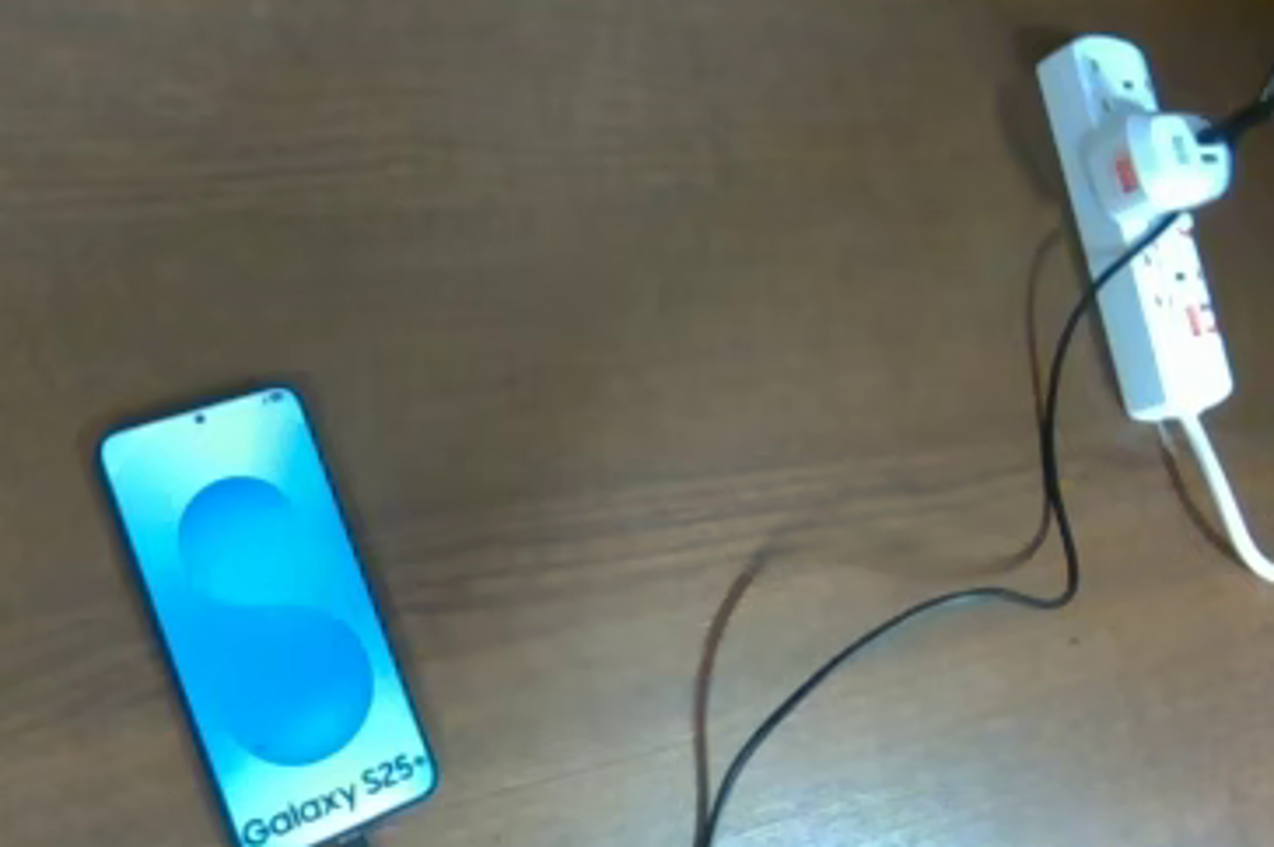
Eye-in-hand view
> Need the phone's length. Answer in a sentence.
The actual length of the phone is close to 158 millimetres.
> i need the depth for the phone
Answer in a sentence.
The phone sits 398 millimetres from the camera.
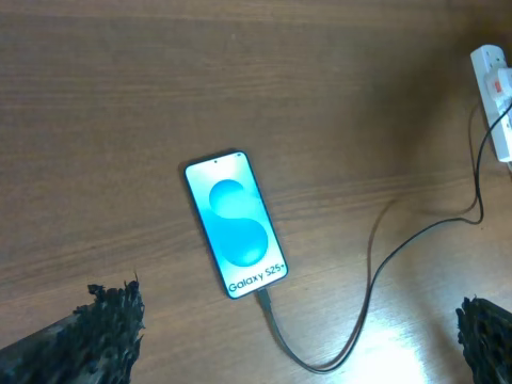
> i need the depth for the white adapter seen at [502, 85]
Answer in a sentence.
The white adapter seen at [502, 85] sits 561 millimetres from the camera.
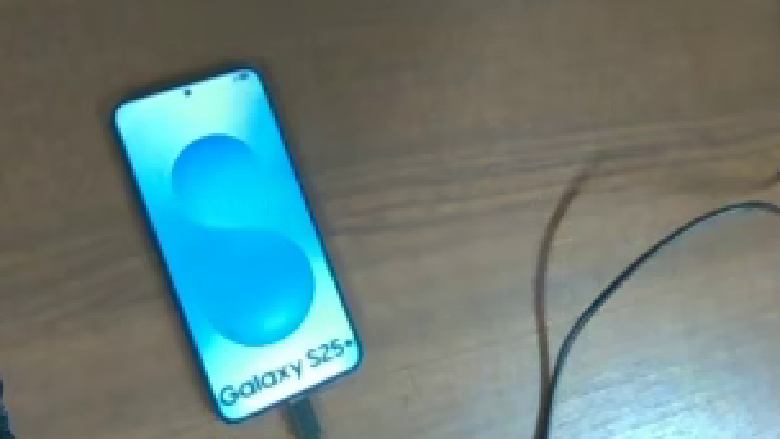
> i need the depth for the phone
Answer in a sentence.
The phone sits 398 millimetres from the camera.
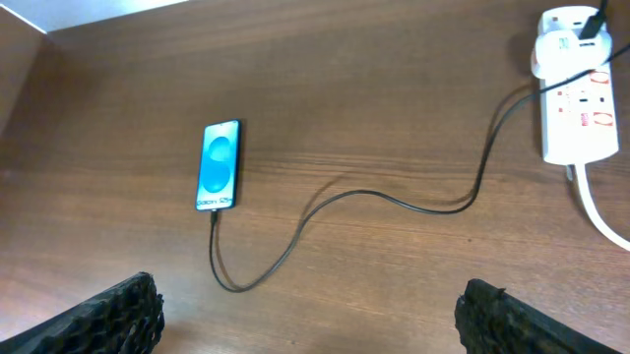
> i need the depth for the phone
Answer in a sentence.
The phone sits 561 millimetres from the camera.
